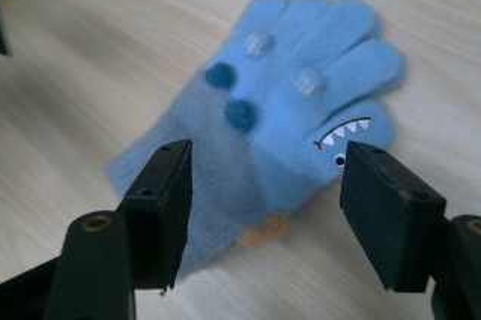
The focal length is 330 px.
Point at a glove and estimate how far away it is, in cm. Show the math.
Pixel: (277, 117)
Edges: (211, 58), (314, 192)
Apparent span = √((314 - 211)² + (192 - 58)²) = 169 px
Actual span ≈ 7.3 cm
Depth = focal length × actual span / apparent span = 330 × 7.3 / 169 = 14.3 cm
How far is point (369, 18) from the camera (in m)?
0.15
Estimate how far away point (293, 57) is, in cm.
14.7
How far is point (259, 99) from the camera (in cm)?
14.1
